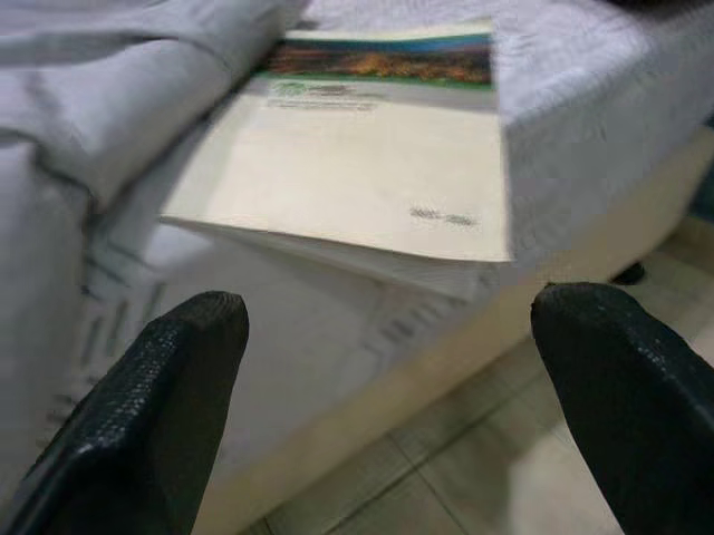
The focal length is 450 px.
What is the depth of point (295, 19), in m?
0.308
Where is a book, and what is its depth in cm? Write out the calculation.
Position in the image: (353, 156)
Endpoints: (185, 172), (502, 156)
Size in pixels = √((502 − 185)² + (172 − 156)²) = 317 px
Actual size ≈ 18.5 cm
Distance from the camera = focal length × actual size / size in pixels = 450 × 18.5 / 317 = 26.3 cm
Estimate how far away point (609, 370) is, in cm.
7.3
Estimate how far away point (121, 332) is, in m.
0.184
